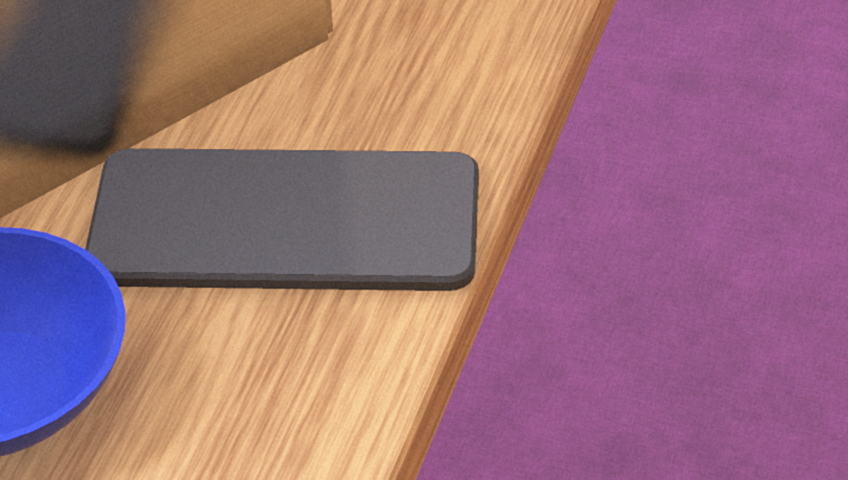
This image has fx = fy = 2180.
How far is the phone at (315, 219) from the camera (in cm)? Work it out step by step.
Physical size ≈ 15.8 cm
Edge pixels: (92, 217), (476, 221)
Size in pixels = √((476 − 92)² + (221 − 217)²) = 384 px
Depth = focal length × physical size ÷ size in pixels = 2180 × 15.8 ÷ 384 = 89.7 cm
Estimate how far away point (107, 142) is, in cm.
92.8
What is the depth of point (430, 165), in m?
0.91
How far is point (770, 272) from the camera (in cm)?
196.2
